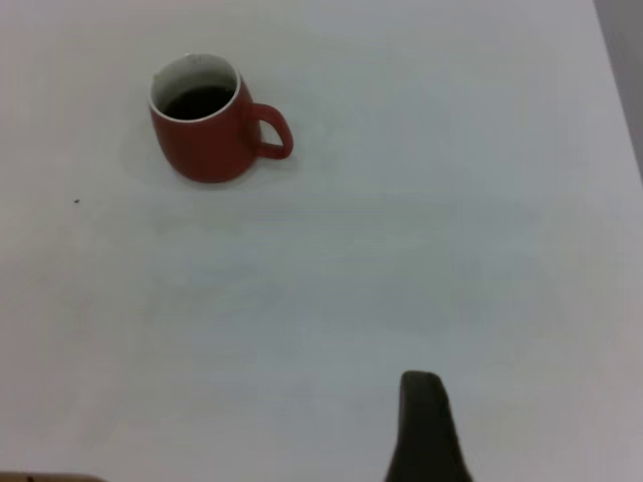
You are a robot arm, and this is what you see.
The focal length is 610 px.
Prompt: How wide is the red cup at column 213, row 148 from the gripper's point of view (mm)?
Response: Best guess: 88 millimetres.

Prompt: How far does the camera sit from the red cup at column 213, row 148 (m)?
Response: Approximately 0.534 metres.

